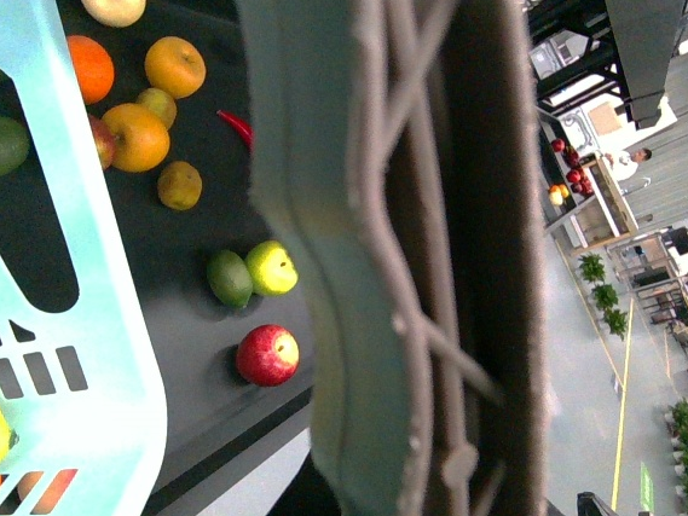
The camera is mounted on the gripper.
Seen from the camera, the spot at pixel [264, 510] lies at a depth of 6.2 cm.
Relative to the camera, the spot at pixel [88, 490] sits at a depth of 20.3 cm.
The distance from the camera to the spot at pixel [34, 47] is 18.1 cm.
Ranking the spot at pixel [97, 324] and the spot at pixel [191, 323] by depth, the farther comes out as the spot at pixel [191, 323].
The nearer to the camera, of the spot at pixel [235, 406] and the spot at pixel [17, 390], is the spot at pixel [17, 390].
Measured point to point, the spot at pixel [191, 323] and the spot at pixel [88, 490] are 39.6 cm apart.
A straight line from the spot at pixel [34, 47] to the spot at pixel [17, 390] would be 16.0 cm long.
